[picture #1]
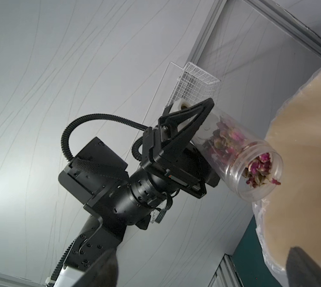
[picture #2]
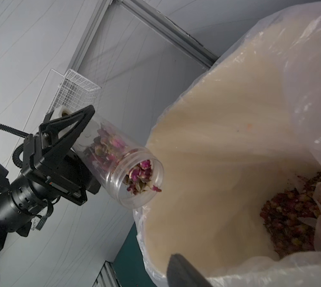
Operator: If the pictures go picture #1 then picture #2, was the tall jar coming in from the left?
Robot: no
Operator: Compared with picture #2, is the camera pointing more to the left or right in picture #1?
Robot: left
